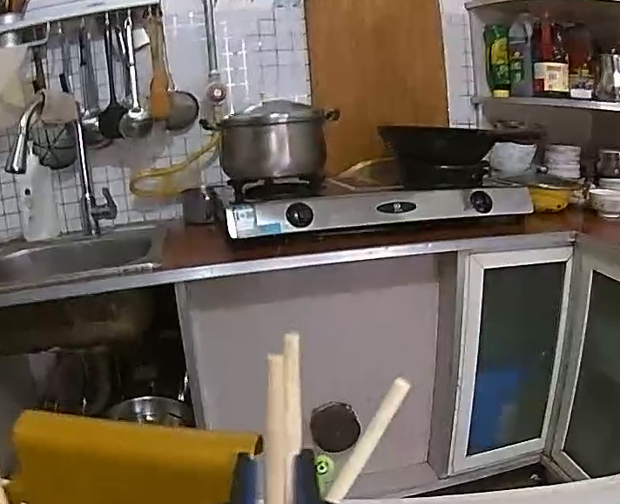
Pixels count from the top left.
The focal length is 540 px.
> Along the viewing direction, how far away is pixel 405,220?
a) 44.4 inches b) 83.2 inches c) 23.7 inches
a
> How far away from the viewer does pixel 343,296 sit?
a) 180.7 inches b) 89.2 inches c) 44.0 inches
c
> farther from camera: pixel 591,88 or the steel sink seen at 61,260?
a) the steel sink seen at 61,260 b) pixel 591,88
b
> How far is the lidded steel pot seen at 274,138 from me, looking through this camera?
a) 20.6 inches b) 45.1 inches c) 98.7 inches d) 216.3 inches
b
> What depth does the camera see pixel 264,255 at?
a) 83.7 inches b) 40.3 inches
b
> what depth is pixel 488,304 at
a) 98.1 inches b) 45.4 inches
b
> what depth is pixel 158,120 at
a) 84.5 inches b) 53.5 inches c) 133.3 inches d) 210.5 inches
b
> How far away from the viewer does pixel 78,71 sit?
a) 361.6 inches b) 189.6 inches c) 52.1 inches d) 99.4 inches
c
